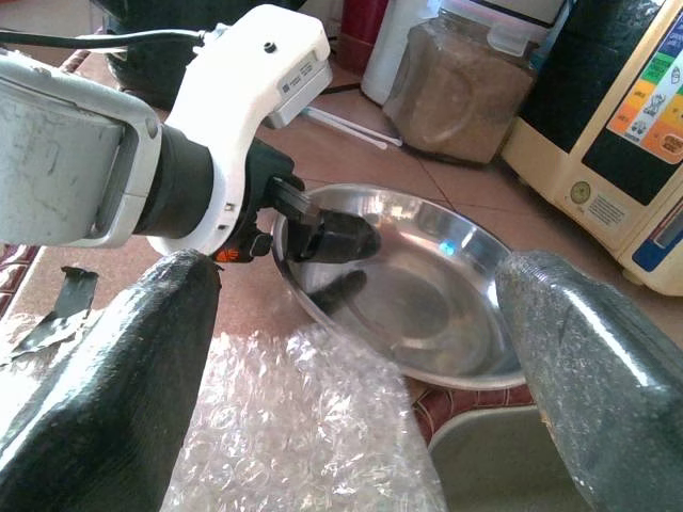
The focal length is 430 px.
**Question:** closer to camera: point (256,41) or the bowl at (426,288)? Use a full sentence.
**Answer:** Measured from the camera, the closer of point (256,41) and the bowl at (426,288) is point (256,41).

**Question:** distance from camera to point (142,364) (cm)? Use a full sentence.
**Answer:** The camera is separated from point (142,364) by 6.2cm.

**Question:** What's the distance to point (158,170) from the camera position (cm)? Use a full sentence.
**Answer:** Looking through the camera, point (158,170) is about 15.9cm away.

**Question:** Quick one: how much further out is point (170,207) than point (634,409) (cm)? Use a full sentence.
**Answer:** Relative to point (634,409), point (170,207) is further back by 11.0cm.

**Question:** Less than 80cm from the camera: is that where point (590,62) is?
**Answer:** yes

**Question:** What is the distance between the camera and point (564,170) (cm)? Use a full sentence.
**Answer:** Point (564,170) has a depth from the camera of 38.1cm.

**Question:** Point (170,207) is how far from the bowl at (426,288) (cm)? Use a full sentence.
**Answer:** Point (170,207) lies at a distance from the bowl at (426,288) of about 17.2cm.

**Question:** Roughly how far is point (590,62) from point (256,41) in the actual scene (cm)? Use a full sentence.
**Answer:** The straight-line distance between point (590,62) and point (256,41) is 31.6cm.

